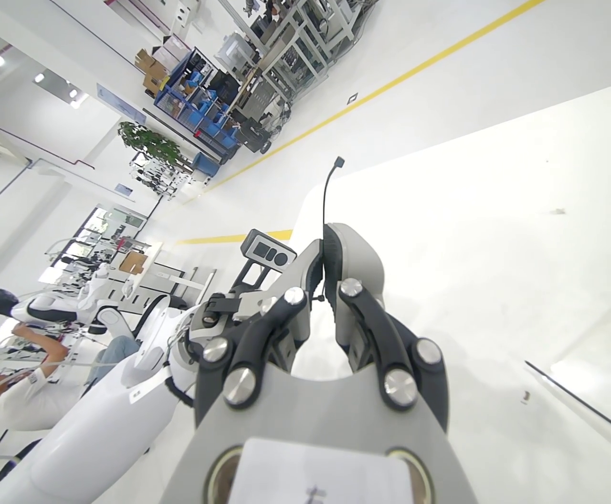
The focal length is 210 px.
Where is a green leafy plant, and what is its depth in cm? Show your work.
Location: (136, 137)
Edges: (146, 153), (156, 132)
Size in pixels = √((156 − 146)² + (153 − 132)²) = 23 px
True size ≈ 50.8 cm
Depth = focal length × true size / size in pixels = 210 × 50.8 / 23 = 463.8 cm
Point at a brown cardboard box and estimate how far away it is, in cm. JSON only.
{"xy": [132, 263], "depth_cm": 234.1}
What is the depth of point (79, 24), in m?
3.48
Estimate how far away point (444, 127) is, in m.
1.39
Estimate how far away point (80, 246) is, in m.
4.46
